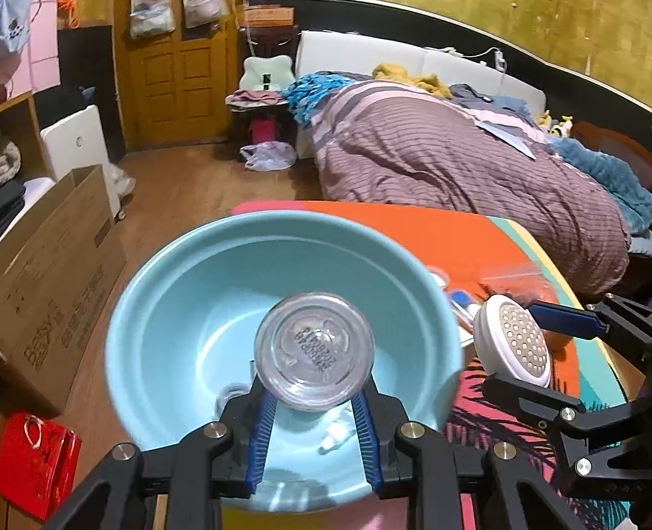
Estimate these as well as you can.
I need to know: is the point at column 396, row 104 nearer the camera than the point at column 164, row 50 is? Yes.
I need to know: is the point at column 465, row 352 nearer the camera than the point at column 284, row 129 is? Yes.
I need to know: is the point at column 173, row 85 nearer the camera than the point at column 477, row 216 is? No.
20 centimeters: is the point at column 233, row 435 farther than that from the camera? No.
